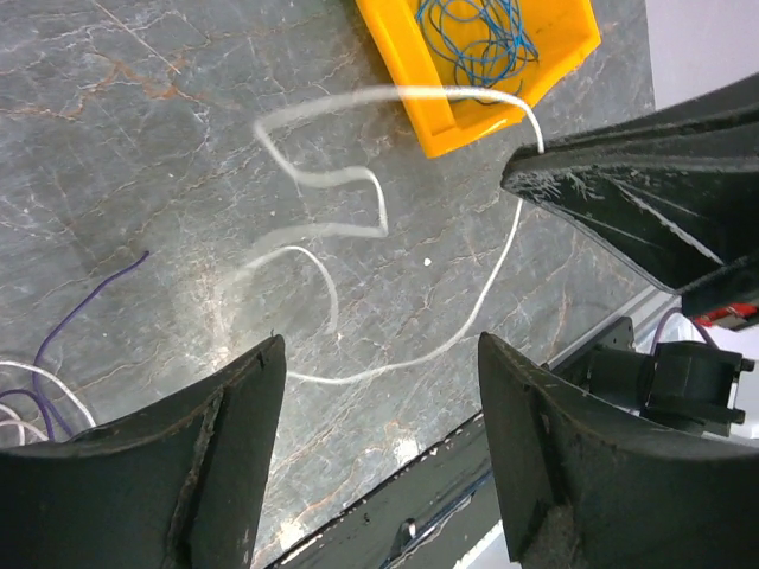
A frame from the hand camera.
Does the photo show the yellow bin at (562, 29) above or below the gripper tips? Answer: Above.
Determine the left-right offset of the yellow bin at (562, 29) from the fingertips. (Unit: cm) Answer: 15.0 cm to the right.
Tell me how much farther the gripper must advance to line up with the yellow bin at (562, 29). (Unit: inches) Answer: 12.8 in.
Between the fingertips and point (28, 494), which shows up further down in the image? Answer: Point (28, 494).
